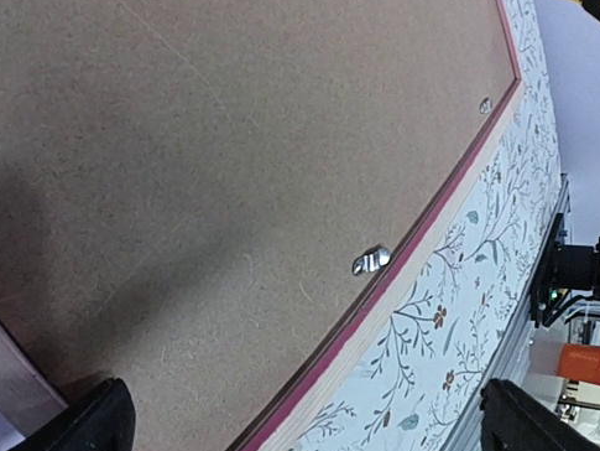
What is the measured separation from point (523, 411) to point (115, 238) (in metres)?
0.105

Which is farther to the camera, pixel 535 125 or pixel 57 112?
pixel 535 125

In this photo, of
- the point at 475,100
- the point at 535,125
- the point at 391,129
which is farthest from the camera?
the point at 535,125

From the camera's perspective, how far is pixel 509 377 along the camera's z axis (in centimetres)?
42.0

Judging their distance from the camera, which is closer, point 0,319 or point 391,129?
point 0,319

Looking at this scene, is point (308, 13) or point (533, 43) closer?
point (308, 13)

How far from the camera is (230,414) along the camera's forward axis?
133mm

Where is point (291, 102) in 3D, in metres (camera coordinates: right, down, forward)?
(-0.003, -0.043, 0.143)

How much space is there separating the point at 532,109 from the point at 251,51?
44.3 centimetres

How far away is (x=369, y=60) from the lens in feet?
0.570

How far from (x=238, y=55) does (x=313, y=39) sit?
0.124 feet

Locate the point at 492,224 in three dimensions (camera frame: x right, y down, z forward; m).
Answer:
(0.165, 0.001, 0.335)

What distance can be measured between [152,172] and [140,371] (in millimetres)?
55

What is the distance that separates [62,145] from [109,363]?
0.188 feet

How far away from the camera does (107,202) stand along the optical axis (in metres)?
0.099

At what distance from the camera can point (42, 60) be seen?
0.272 feet

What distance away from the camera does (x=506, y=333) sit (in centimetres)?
39.5

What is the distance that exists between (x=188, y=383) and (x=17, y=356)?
54 mm

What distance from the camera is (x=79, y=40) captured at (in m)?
0.089

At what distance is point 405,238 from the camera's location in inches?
8.04

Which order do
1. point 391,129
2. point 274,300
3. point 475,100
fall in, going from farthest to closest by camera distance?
point 475,100
point 391,129
point 274,300

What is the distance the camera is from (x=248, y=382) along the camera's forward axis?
13.8 centimetres

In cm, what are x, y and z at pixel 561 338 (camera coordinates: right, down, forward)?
(50.9, 23.0, 70.1)
